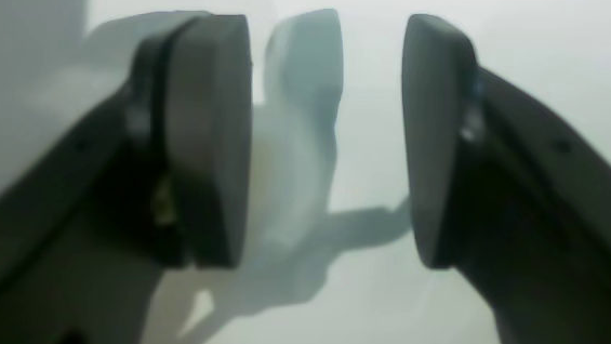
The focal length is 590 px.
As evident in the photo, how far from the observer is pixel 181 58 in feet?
0.27

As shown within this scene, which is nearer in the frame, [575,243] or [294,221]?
[575,243]

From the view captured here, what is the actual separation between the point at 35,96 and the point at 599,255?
110 millimetres

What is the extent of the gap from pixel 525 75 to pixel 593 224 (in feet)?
0.34

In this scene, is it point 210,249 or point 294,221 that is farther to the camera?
point 294,221

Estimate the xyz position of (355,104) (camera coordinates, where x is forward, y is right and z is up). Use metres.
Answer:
(0.148, 0.013, 0.017)

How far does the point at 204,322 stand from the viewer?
173 mm

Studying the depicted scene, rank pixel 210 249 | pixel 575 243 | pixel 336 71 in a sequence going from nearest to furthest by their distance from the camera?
pixel 575 243
pixel 210 249
pixel 336 71

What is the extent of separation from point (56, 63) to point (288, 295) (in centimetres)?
9.1

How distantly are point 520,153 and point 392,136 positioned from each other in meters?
0.08

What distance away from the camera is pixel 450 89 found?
0.285 ft

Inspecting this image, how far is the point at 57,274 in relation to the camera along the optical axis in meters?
0.07

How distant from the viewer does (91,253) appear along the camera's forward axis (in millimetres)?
77

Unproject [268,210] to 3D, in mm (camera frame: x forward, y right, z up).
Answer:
(158, -9, -9)

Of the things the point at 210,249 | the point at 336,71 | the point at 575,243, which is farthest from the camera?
the point at 336,71

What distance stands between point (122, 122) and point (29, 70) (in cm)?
4.8

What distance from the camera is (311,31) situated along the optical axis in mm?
133

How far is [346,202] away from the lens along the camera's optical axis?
164 mm

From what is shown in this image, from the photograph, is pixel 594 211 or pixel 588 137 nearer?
pixel 594 211

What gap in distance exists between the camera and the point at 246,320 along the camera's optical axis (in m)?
0.18

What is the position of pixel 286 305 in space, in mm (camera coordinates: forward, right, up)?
(179, -5, -38)

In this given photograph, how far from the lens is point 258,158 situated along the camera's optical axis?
0.487ft

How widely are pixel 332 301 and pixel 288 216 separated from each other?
37 mm
